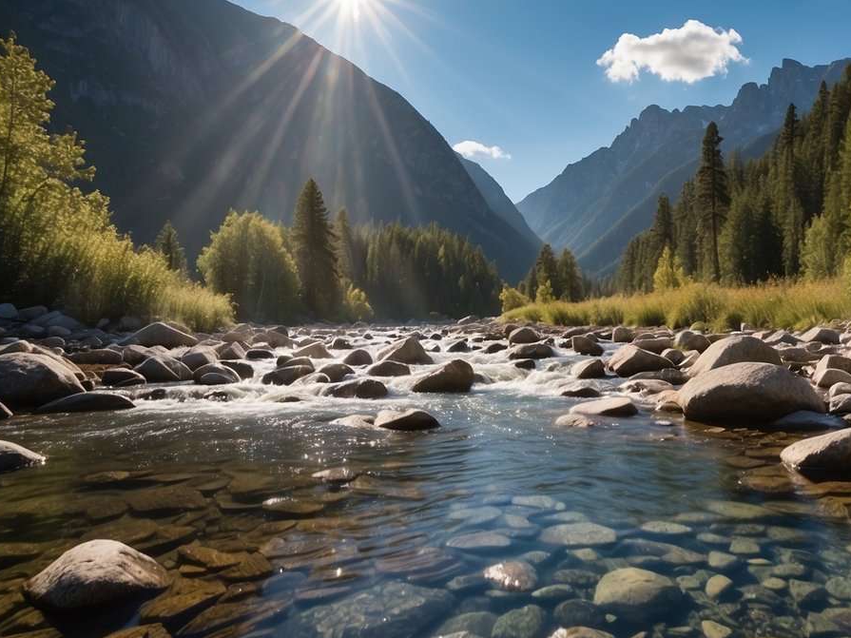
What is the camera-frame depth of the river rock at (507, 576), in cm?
252.1
